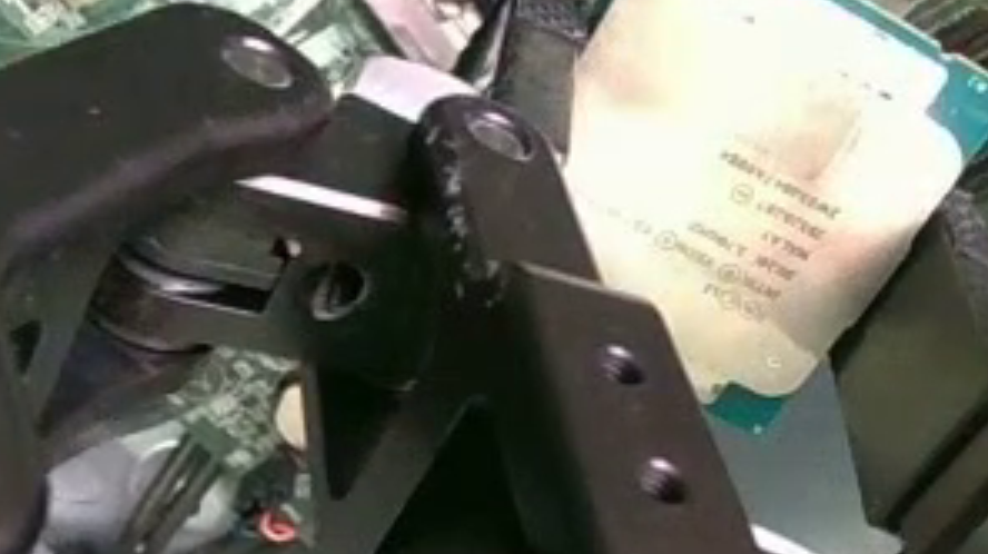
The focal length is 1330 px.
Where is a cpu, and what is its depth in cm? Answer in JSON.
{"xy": [756, 195], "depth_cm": 14.6}
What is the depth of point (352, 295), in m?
0.110
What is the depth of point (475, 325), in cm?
9.4
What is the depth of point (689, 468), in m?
0.083
